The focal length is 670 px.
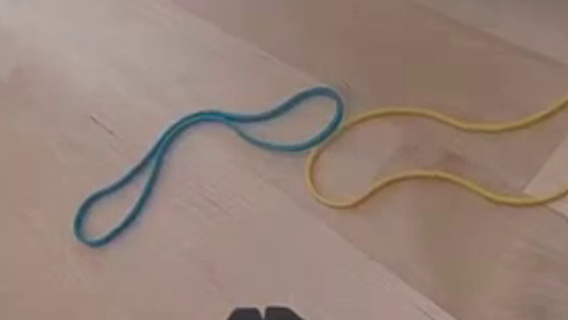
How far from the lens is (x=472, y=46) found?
10.51 inches

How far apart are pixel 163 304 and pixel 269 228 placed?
0.06 meters

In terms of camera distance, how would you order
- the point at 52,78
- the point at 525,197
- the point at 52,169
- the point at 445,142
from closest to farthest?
the point at 525,197
the point at 445,142
the point at 52,169
the point at 52,78

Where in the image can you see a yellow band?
(534, 122)

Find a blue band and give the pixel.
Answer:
[199,117]

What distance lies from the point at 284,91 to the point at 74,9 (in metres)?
0.17

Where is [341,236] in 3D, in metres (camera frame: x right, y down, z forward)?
(0.021, 0.029, 0.251)

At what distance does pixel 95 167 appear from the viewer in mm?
326

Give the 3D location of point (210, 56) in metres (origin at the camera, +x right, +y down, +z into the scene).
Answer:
(-0.037, -0.049, 0.327)

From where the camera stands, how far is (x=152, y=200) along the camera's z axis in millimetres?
299

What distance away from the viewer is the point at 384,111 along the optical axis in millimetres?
270

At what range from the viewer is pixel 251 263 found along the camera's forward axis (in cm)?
26.2

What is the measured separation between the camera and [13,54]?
404 mm

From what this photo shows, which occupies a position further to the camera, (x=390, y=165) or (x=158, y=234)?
(x=158, y=234)

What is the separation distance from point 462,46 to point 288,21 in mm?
83

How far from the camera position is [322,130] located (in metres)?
0.28

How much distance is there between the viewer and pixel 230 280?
26.2cm

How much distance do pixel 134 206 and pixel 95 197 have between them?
2.6 centimetres

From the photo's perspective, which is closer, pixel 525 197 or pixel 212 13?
pixel 525 197
